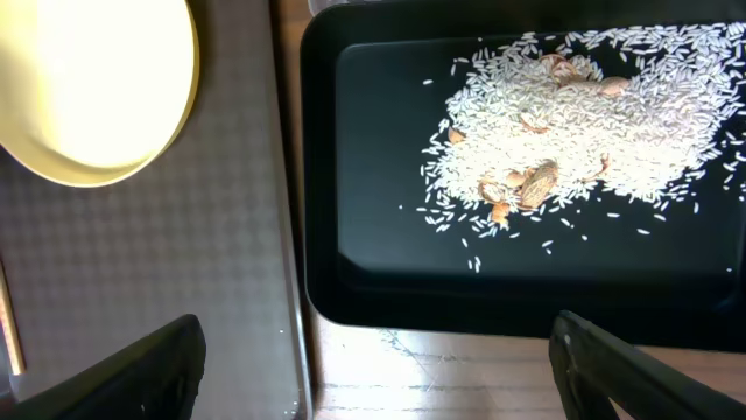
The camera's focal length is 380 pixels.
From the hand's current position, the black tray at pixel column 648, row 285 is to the right.
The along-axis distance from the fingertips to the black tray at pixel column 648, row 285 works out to 4.8 inches.
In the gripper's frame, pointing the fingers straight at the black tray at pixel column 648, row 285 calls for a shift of 6.8 inches to the right and 2.7 inches down.
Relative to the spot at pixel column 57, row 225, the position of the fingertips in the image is lower.
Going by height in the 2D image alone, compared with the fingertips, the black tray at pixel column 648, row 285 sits higher.
